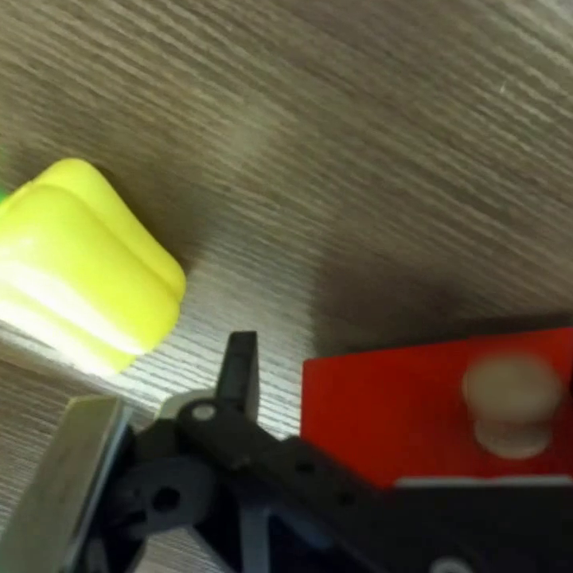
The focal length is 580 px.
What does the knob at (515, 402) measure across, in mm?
24 millimetres
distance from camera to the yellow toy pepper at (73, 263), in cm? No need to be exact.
16 centimetres
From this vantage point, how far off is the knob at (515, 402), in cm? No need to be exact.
15 centimetres
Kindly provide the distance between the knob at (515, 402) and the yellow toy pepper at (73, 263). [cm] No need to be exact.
12 centimetres
